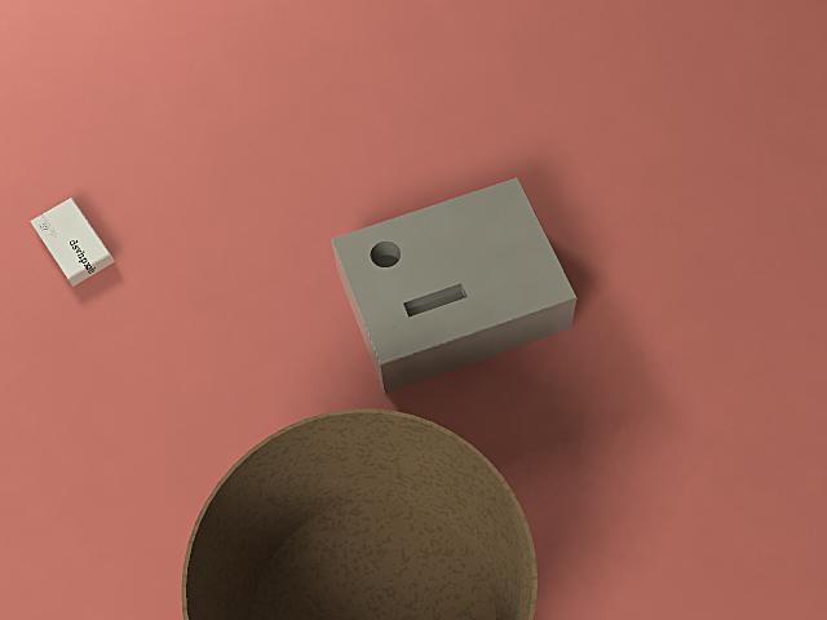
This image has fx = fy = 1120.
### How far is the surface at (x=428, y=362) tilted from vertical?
around 0 deg

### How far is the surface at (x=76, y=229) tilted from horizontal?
around 0 deg

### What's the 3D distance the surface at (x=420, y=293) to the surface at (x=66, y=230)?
around 233mm

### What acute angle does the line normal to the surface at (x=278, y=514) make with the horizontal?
around 10 deg

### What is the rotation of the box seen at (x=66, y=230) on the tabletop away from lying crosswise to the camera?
around 54 deg

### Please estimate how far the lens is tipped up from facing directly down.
around 27 deg

